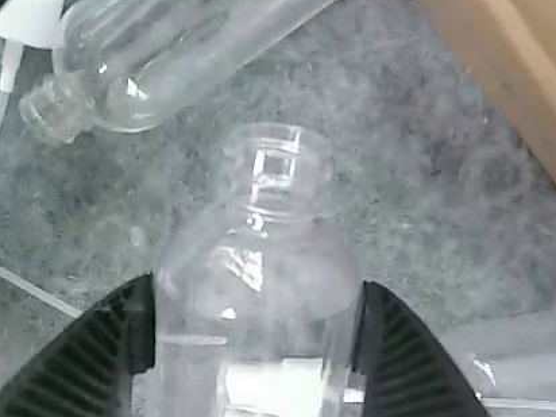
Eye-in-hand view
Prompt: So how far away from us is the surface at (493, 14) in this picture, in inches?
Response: Estimated at 6.0in.

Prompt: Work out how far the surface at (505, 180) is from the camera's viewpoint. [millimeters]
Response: I'd estimate 223mm.

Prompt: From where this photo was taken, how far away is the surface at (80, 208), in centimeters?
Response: About 21.7cm from the camera.

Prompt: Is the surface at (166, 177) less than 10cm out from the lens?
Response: No.

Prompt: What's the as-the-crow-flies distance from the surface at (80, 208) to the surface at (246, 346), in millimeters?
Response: Somewhere around 108mm.

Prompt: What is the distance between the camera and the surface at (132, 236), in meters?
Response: It's about 0.221m away.

